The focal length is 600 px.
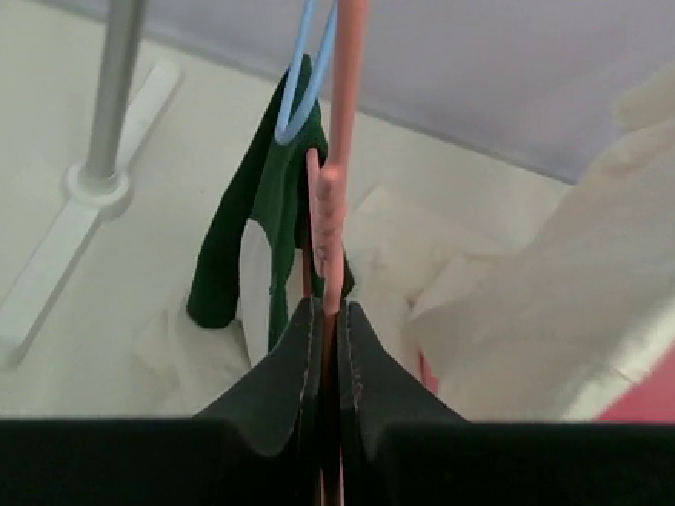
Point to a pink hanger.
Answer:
[351,51]

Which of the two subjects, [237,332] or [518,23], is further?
[518,23]

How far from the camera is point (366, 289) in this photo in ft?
2.074

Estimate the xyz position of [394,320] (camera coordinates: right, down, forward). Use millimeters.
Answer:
(59, 70, 627)

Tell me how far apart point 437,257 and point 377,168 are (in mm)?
132

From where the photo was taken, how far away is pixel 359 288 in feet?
2.067

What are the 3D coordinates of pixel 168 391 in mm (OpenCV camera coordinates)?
(-144, 117, 512)

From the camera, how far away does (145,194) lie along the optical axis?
23.43 inches

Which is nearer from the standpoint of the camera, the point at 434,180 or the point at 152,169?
the point at 152,169

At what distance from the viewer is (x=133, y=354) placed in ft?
1.693

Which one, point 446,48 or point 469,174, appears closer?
point 446,48

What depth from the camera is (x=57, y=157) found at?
1.894ft

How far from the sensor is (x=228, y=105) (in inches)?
27.23

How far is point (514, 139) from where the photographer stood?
81.6cm

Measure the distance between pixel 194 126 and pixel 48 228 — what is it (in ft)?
0.640

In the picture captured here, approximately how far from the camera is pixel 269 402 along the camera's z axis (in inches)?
3.34

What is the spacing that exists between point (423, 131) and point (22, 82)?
1.584 feet

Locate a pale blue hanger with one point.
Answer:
(292, 103)

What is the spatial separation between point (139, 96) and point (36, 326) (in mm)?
266
